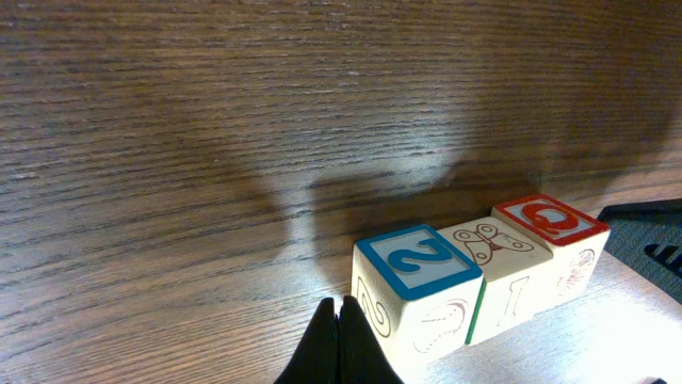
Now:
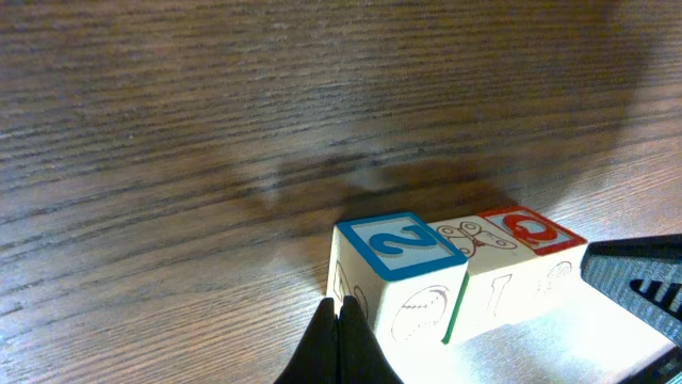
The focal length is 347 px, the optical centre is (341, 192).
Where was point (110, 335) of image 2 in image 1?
[164, 335]
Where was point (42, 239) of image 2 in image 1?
[126, 244]
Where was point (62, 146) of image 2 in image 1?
[159, 165]
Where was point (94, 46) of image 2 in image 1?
[201, 82]
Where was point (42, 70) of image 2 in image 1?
[156, 101]
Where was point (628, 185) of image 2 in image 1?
hidden
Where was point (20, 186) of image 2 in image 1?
[119, 197]
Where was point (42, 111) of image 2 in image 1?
[149, 134]
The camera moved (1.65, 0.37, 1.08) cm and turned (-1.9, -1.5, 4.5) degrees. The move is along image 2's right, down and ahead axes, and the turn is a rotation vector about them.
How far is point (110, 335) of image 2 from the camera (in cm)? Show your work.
Match in image 1: (164, 335)
Lens distortion: small
Corrected for the turn = (164, 335) rotated by (1.9, 1.5, -4.5) degrees = (189, 333)
Parallax in x = 189 - 110 = 79 px
Pixels from centre = 189 - 341 = -152 px
Depth = (focal length · move right - pixels from centre · move ahead) / parallax = (347 · 1.65 - (-152) · 1.08) / 79 = (572.55 - (-164.16)) / 79 = 736.71 / 79 = 9.3 cm
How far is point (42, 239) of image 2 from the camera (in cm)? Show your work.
Match in image 1: (126, 244)
Lens distortion: small
Corrected for the turn = (126, 244) rotated by (1.9, 1.5, -4.5) degrees = (144, 248)
Parallax in x = 144 - 42 = 102 px
Pixels from centre = 144 - 341 = -197 px
Depth = (focal length · move right - pixels from centre · move ahead) / parallax = (347 · 1.65 - (-197) · 1.08) / 102 = (572.55 - (-212.76)) / 102 = 785.31 / 102 = 7.7 cm
